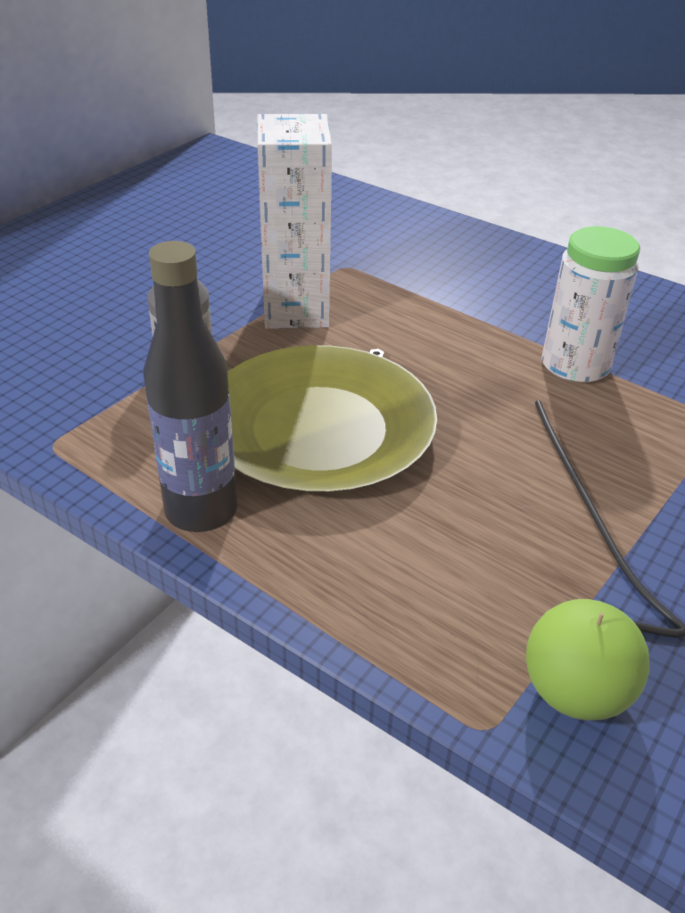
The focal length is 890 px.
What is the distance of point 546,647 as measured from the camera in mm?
561

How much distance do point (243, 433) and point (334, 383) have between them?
0.11 metres

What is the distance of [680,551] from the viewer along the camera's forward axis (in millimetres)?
705

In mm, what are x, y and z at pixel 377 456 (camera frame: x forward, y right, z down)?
(772, 31, 0)

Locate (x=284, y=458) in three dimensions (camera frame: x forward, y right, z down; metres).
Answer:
(0.771, -0.051, 0.002)

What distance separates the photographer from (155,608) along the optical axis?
1741mm

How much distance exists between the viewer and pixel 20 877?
4.495 ft

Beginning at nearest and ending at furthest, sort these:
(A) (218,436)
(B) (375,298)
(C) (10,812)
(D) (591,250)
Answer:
(A) (218,436), (D) (591,250), (B) (375,298), (C) (10,812)

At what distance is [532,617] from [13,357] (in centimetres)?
56.4

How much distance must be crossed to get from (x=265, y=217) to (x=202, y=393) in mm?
293

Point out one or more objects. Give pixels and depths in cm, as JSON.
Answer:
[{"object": "jar", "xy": [590, 303], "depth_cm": 80.8}]

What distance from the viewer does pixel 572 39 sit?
12.888 ft

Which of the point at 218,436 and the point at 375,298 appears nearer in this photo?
the point at 218,436

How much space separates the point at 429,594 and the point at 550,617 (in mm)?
114

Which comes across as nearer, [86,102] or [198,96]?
[86,102]

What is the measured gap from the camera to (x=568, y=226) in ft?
10.10

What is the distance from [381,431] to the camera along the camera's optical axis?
0.80 m

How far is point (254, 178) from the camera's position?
1.21m
